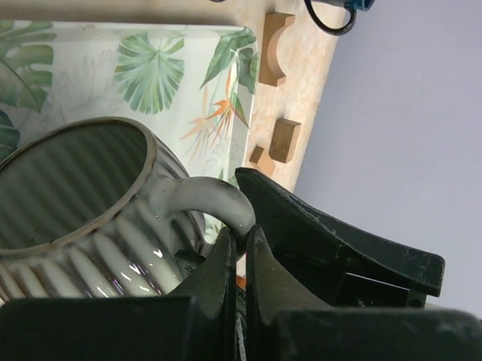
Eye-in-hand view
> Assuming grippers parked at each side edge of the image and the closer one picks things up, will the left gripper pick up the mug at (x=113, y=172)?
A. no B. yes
B
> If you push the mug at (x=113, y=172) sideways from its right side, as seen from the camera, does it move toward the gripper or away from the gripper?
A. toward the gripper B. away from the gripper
B
